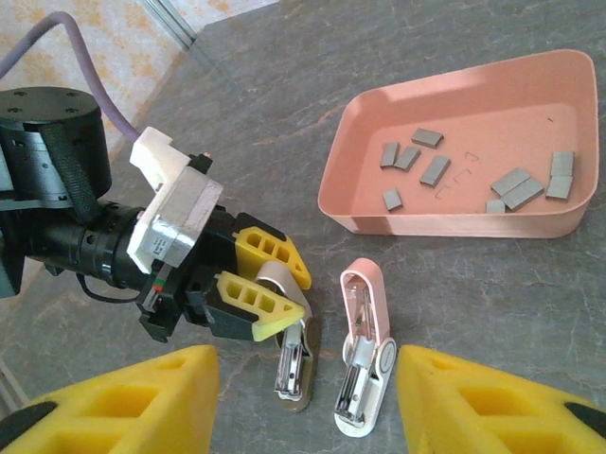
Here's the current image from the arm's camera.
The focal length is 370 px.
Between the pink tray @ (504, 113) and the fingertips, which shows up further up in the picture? The pink tray @ (504, 113)
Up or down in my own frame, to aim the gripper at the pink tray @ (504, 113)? Up
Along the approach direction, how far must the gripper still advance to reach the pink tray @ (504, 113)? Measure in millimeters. 239 millimeters
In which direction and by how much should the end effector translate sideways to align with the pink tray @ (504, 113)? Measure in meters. Right: 0.160 meters
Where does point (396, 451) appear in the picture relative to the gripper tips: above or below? Below
